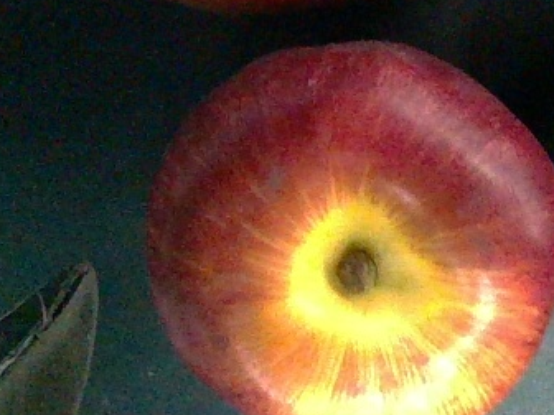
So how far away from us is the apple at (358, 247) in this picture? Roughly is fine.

99 mm

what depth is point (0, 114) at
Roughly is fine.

175 mm

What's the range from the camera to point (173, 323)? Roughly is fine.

109 mm

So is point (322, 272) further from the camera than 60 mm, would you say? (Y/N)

Y

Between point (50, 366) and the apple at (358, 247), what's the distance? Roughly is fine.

45 mm

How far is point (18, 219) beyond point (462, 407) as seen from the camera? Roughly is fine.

75 mm

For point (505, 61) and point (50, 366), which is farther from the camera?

point (505, 61)

